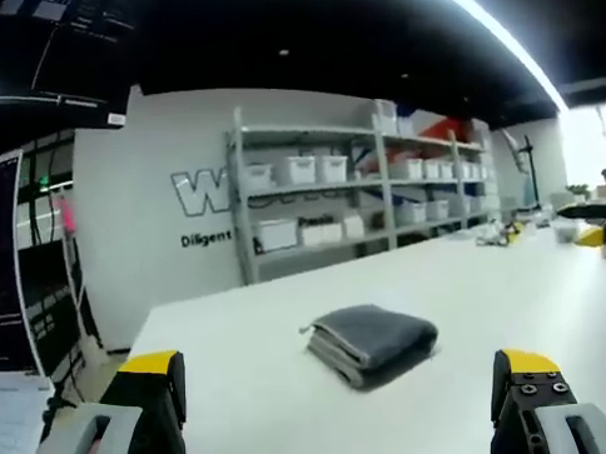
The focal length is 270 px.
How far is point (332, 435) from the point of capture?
249 millimetres

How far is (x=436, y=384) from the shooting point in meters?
0.300

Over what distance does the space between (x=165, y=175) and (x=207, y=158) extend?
532mm

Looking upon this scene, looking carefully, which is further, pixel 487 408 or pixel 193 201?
pixel 193 201

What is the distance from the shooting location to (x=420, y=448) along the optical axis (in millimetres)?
193

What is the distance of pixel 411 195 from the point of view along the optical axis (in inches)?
160.66

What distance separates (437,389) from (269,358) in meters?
0.319

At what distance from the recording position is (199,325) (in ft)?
2.265

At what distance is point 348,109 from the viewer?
3.844m

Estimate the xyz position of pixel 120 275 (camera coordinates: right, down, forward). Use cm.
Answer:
(-201.1, 49.6, 236.7)

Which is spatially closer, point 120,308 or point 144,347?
point 144,347

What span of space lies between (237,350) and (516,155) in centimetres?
236.1

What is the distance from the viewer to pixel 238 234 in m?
3.056

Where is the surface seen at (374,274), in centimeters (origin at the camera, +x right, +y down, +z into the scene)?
(27.8, 18.5, 99.3)

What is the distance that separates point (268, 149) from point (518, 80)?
4.524 metres

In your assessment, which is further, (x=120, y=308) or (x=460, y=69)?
(x=460, y=69)

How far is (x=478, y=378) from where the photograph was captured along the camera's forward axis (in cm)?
27.6
